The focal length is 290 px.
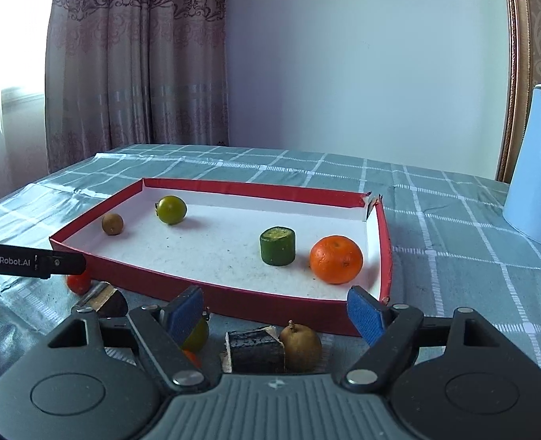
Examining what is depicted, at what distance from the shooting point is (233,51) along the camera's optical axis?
124.2cm

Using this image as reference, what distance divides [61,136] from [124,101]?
25.9cm

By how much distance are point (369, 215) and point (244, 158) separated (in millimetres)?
356

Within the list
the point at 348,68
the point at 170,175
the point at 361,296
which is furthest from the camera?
the point at 348,68

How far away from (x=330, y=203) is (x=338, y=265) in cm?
13.6

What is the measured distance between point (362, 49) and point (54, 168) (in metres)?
1.167

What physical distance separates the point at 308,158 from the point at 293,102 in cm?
68.2

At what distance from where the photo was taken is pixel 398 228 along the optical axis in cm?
33.7

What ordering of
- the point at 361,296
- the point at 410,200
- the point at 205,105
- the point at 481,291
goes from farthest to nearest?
1. the point at 205,105
2. the point at 410,200
3. the point at 481,291
4. the point at 361,296

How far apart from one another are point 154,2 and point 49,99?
0.553 metres

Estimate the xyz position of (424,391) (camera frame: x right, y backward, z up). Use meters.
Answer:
(0.031, -0.047, -0.035)

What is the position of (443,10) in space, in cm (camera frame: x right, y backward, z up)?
(59.8, -70.4, 73.3)

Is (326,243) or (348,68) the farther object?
(348,68)

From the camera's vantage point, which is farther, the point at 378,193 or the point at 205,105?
the point at 205,105

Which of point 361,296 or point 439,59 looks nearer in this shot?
point 361,296

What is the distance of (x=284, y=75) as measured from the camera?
1.163 meters

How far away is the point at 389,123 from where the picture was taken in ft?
3.278

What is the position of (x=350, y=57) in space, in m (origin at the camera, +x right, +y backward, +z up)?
(0.302, -0.983, 0.620)

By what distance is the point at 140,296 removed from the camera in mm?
227

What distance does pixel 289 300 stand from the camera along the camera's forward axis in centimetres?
18.4

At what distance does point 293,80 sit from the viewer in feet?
3.771

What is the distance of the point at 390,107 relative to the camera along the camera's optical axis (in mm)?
973

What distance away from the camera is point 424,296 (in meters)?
0.225
